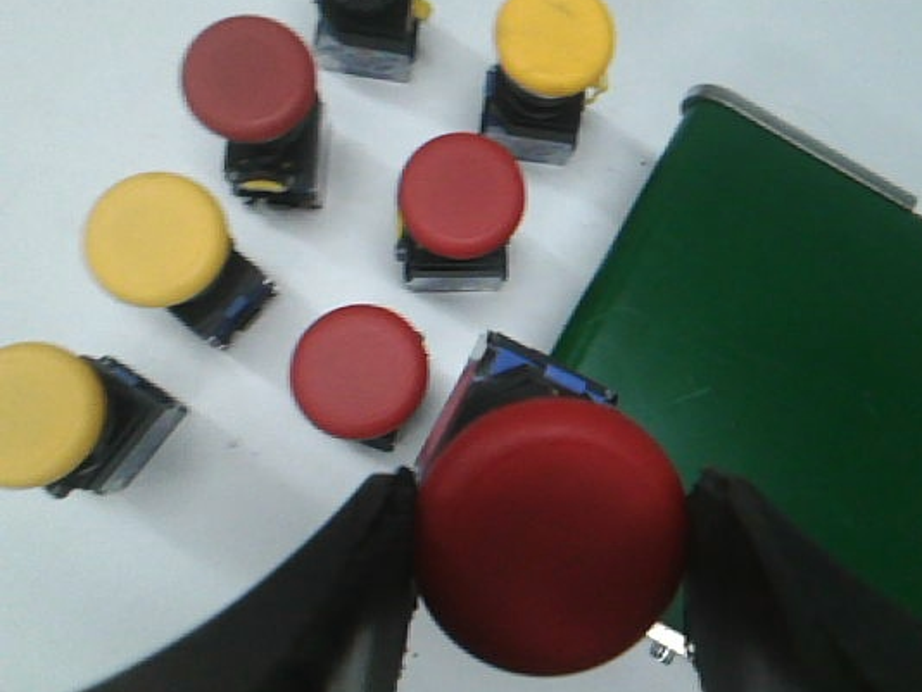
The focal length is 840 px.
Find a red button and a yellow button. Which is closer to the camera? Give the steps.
Red button: pixel (549, 506), depth ≈ 11.5 cm
Yellow button: pixel (156, 230), depth ≈ 23.6 cm
Depths: 11.5 < 23.6
Answer: red button
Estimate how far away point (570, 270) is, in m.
0.330
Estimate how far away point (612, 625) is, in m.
0.118
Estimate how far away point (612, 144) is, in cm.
34.1
